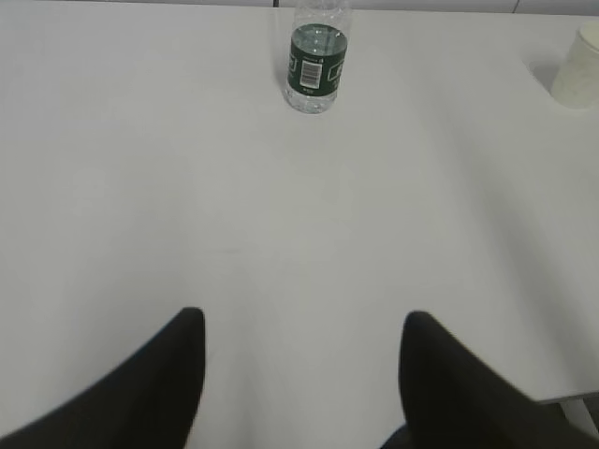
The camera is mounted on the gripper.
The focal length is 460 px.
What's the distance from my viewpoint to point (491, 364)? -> 37.3cm
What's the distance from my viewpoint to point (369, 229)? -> 44.5cm
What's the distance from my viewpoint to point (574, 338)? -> 39.1cm
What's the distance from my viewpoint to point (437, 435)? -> 9.5cm
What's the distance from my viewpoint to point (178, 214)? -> 44.1cm
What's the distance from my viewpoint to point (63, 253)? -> 40.7cm
